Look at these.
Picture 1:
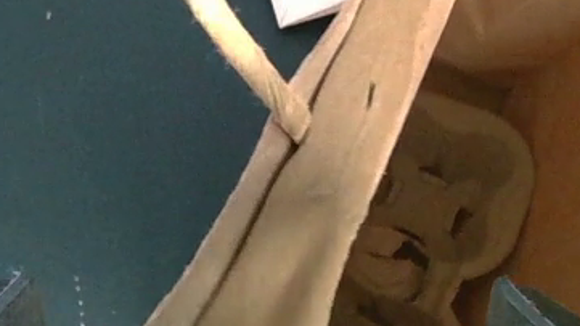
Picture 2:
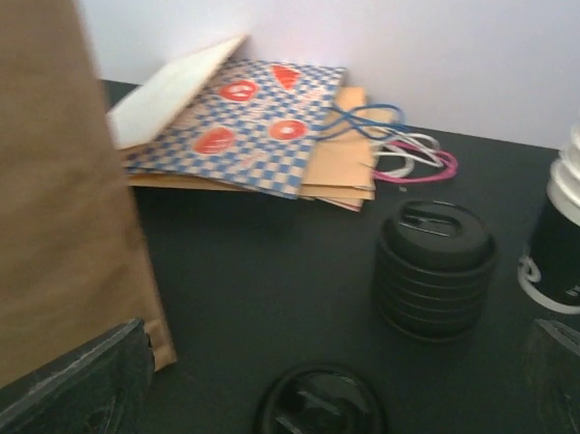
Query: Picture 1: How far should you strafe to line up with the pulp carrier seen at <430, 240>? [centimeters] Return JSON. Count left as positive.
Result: {"left_cm": -8.7}
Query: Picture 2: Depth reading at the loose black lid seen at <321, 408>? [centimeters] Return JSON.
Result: {"result_cm": 24.6}
